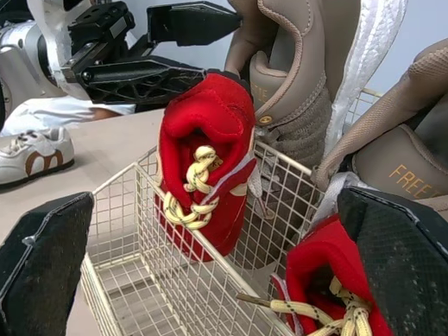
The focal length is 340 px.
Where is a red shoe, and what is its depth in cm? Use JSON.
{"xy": [207, 161], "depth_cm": 19.9}
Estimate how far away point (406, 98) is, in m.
0.162
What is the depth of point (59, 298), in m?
0.075
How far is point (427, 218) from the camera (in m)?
0.071
